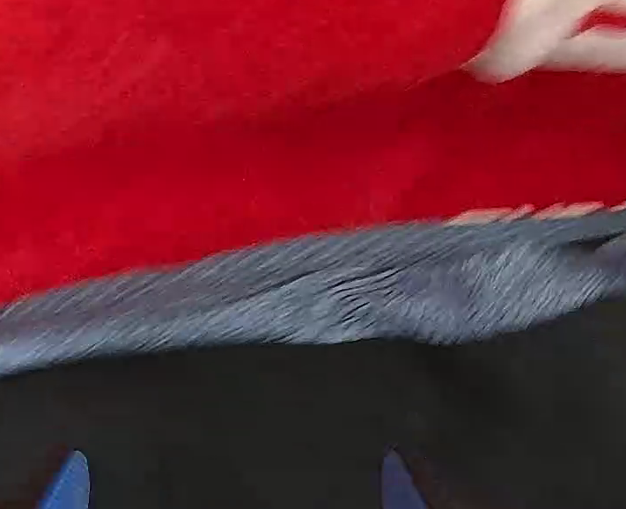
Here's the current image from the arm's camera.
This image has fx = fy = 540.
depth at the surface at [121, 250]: 219 millimetres
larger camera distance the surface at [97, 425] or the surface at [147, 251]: the surface at [147, 251]
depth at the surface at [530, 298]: 212 millimetres
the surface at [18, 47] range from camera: 149 millimetres
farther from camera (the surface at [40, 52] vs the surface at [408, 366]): the surface at [408, 366]
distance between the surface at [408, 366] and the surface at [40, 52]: 169 millimetres
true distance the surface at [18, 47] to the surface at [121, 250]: 98 millimetres
